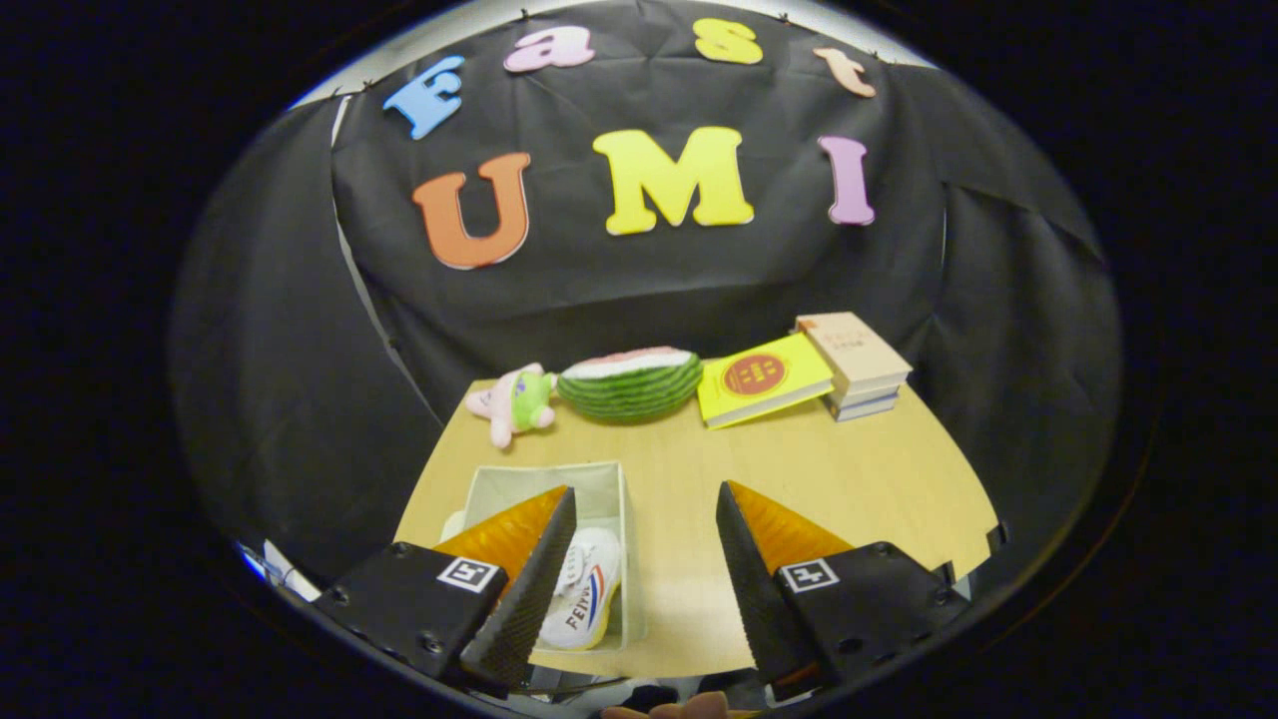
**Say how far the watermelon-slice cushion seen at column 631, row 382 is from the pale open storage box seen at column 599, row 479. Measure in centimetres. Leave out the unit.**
25.0

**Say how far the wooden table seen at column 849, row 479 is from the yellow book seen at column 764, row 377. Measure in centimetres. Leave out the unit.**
29.7

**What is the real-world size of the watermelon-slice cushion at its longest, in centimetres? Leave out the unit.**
27.6

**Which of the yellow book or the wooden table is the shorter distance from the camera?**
wooden table

